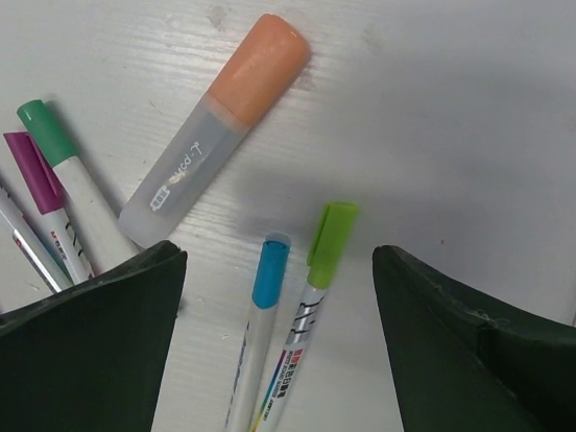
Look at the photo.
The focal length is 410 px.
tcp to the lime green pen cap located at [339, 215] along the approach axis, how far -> 1.1 inches forward.
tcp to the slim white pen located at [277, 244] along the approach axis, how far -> 1.0 inches forward.
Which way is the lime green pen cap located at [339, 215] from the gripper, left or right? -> The lime green pen cap located at [339, 215]? right.
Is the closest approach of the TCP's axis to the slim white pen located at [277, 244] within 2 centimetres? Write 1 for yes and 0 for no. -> 0
